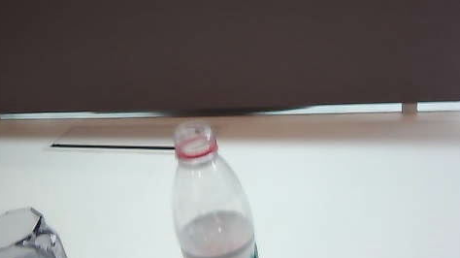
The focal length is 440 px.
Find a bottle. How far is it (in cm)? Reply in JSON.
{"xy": [213, 219], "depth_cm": 33.1}
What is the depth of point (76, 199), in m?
0.737
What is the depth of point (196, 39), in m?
0.796
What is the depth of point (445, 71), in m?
0.662
